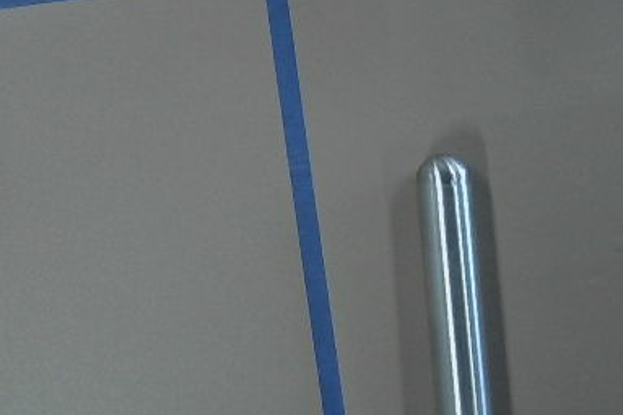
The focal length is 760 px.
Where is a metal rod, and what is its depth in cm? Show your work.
Position in the image: (446, 191)
Endpoints: (434, 356), (485, 351)
Apparent span = √((485 − 434)² + (356 − 351)²) = 51 px
True span ≈ 2.3 cm
Distance = focal length × true span ÷ apparent span = 760 × 2.3 ÷ 51 = 34.3 cm
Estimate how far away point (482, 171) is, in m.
0.347
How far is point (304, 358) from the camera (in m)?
0.350
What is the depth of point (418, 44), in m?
0.344
